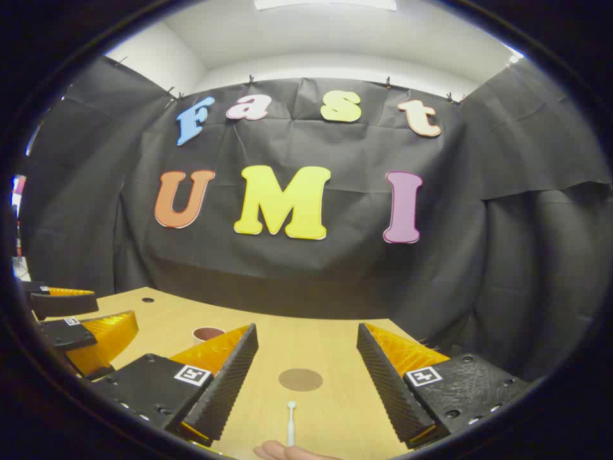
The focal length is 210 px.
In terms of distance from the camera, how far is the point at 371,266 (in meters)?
0.732

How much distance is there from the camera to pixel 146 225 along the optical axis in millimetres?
786

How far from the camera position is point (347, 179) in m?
0.761

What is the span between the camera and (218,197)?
0.798m

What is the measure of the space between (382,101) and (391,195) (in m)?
0.599

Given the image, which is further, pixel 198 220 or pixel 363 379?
pixel 198 220

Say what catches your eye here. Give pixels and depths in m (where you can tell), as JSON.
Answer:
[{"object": "cup", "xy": [209, 334], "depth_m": 0.380}, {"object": "white toothbrush", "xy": [291, 422]}, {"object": "round brown coaster", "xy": [299, 379], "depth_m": 0.350}]

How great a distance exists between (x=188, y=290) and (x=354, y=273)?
0.726 metres

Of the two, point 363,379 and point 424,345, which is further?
point 424,345

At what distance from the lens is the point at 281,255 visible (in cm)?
75.6

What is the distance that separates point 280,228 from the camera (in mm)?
774

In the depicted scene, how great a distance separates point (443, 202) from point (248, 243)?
31.97 inches

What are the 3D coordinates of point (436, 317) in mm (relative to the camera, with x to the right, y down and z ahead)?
(569, 435, 680)

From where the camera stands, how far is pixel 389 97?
0.779m

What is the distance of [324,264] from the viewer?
0.738 metres

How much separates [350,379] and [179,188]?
1.053m

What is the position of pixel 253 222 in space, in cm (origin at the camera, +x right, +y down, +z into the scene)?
(-20.7, -3.3, 77.8)

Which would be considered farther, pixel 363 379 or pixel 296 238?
pixel 296 238
